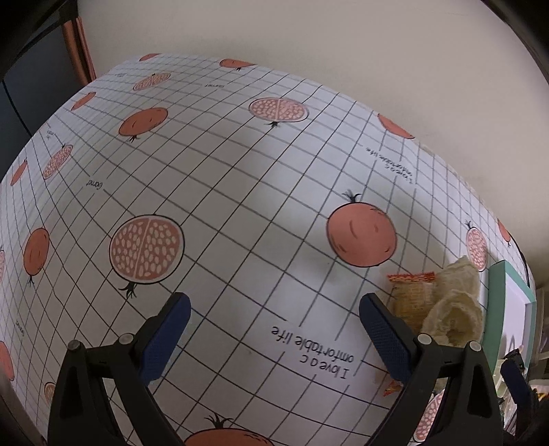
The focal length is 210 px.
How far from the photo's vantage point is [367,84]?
254 mm

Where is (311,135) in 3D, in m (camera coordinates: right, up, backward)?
(0.042, 0.111, -0.213)

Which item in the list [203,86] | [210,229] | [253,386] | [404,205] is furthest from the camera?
[203,86]

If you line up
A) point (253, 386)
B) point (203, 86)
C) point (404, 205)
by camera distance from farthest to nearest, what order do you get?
point (203, 86)
point (404, 205)
point (253, 386)

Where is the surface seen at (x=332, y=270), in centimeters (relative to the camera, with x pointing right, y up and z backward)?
(4.5, -2.7, -15.5)

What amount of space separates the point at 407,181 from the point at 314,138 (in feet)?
0.39

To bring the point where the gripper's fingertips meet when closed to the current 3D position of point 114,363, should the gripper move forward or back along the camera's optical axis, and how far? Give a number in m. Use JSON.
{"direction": "back", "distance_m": 0.083}

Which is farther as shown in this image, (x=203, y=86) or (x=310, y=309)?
(x=203, y=86)

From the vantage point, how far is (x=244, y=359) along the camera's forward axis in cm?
12.4

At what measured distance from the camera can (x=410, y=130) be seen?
0.872 ft

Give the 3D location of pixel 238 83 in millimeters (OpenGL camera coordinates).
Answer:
(-51, 224, -250)

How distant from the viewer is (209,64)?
0.28 m

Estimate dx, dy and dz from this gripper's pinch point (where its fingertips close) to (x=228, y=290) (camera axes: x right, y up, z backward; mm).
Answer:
(-31, -4, -11)

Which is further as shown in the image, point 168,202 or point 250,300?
point 168,202

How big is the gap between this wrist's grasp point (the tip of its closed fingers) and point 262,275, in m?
0.02

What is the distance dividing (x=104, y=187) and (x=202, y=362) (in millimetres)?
195

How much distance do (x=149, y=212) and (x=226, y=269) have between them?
0.09 metres

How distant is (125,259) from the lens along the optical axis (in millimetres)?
141

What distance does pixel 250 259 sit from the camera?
152 mm

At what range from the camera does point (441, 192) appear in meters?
0.21

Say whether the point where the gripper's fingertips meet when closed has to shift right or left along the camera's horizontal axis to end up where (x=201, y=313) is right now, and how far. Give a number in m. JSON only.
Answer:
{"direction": "left", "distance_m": 0.050}

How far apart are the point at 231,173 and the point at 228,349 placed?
0.472 feet

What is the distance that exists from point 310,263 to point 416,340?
99mm

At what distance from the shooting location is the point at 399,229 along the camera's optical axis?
0.579 feet

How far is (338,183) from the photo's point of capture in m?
0.19

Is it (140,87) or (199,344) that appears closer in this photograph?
(199,344)

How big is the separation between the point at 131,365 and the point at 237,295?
0.312 feet
